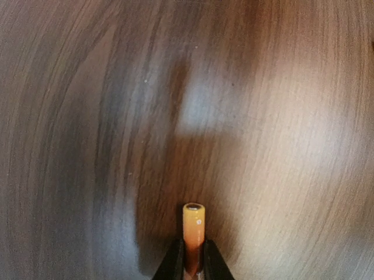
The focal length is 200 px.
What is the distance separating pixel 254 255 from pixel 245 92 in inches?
3.52

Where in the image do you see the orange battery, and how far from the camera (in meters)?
(192, 230), 0.085 meters

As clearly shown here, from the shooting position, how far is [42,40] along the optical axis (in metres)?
0.091

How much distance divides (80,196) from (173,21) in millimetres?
109

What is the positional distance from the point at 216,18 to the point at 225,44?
0.017m

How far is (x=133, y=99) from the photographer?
93mm

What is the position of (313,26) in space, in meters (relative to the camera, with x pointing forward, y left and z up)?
(0.090, -0.075, 0.073)

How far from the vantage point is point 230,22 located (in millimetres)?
90

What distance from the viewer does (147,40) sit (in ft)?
0.300

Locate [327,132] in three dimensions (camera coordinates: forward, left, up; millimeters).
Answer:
(93, -76, 8)

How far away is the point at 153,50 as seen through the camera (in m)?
0.092

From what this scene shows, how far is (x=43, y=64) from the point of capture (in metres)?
0.092

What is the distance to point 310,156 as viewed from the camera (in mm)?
93

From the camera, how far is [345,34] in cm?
9.0

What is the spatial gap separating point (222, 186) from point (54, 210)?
0.331ft
